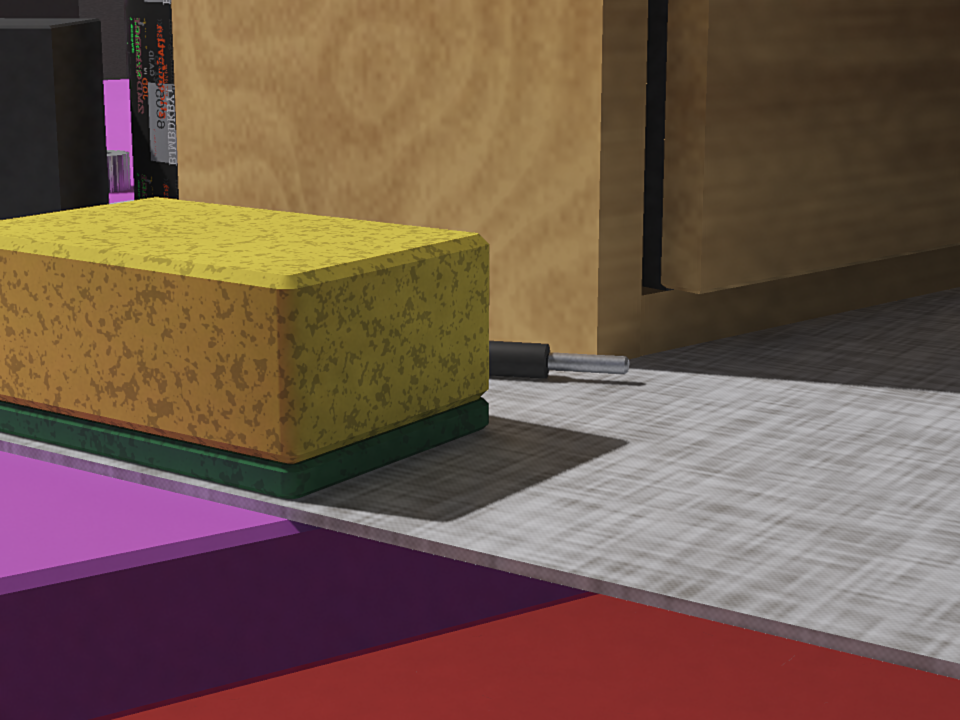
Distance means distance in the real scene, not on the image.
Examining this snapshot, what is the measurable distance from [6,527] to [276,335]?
2.16 inches

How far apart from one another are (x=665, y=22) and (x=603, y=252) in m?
0.055

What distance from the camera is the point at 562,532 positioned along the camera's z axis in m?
0.276

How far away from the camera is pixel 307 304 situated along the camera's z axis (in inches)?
11.27

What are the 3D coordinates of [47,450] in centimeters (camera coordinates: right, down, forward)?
(-8.1, 1.7, 32.1)

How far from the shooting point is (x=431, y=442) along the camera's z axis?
32.1 centimetres

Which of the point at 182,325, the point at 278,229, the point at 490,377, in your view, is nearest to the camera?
the point at 182,325

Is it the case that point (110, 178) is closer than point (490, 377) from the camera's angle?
No

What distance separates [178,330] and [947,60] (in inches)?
9.24

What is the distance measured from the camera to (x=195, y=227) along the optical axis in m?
0.335

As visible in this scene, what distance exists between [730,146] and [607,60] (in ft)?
0.120

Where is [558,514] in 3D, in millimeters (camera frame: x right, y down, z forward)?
(13, 26, 285)

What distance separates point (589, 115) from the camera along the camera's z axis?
1.241 ft

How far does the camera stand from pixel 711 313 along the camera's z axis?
41.3 centimetres

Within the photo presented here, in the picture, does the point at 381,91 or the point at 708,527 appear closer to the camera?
the point at 708,527

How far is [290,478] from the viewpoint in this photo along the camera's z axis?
0.953ft

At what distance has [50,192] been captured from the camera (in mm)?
545
